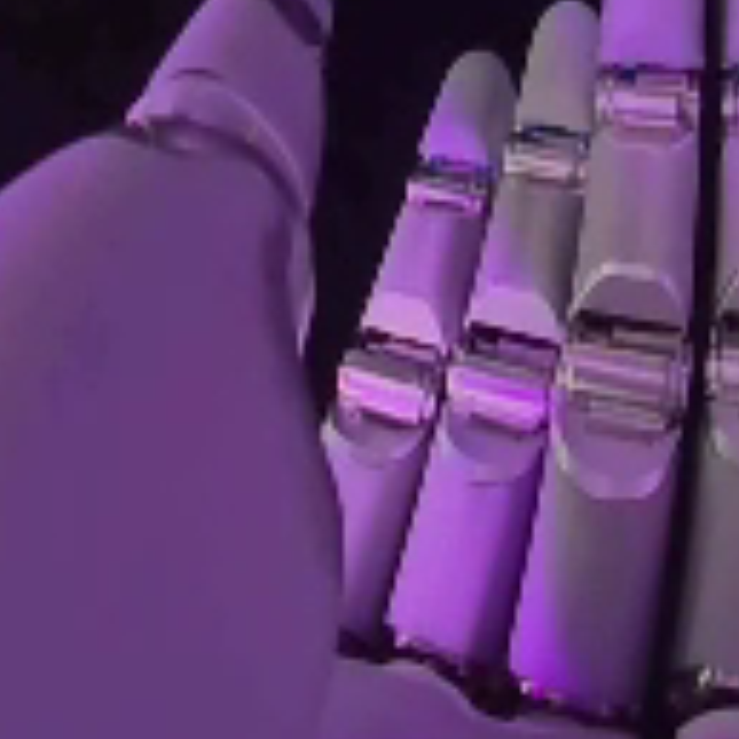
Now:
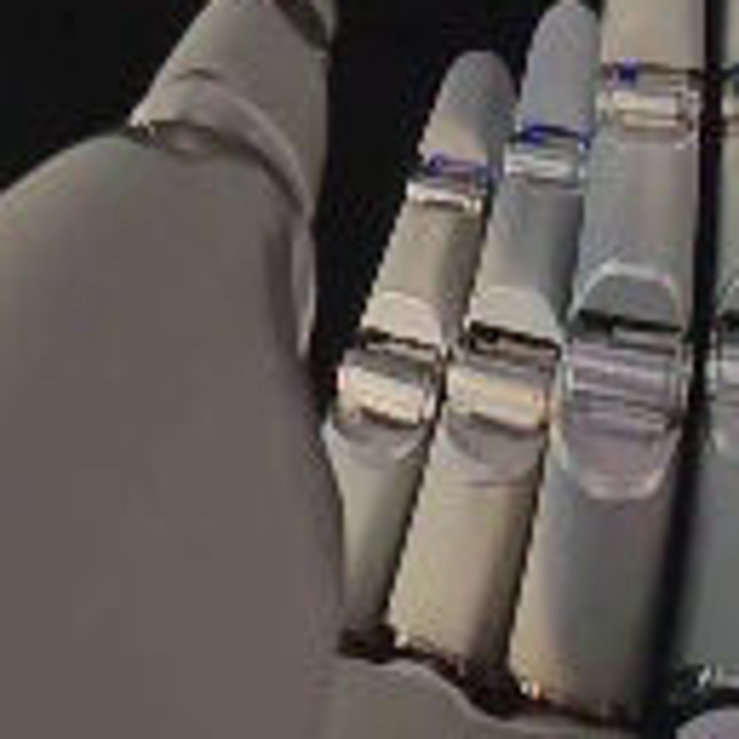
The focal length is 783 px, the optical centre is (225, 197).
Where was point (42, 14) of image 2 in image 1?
out of view
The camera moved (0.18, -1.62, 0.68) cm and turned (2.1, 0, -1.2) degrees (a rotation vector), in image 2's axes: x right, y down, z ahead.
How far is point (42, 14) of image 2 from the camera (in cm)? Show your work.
Same point in image 1: out of view, so can't triangulate
Estimated depth ≈ 67.7 cm
